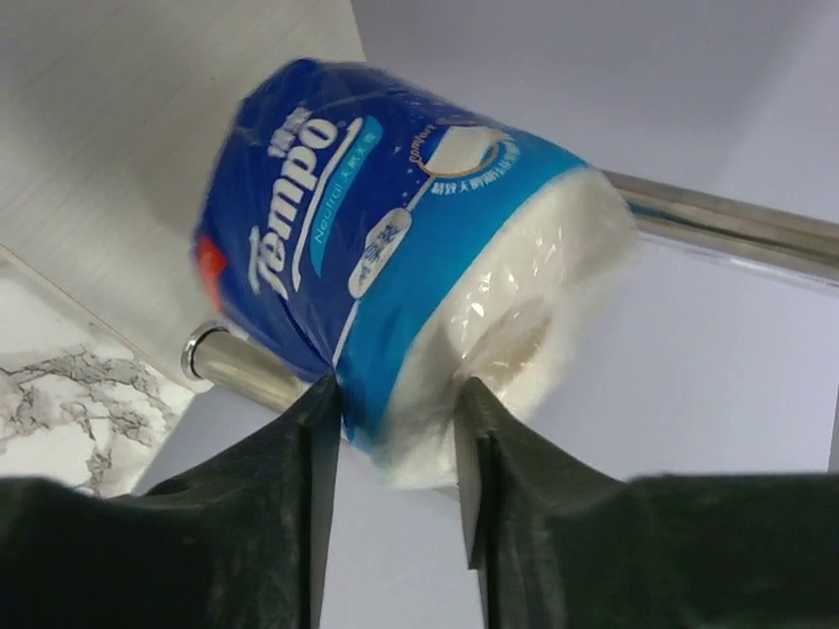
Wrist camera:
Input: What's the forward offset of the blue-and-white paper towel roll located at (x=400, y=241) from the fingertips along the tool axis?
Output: 0.5 centimeters
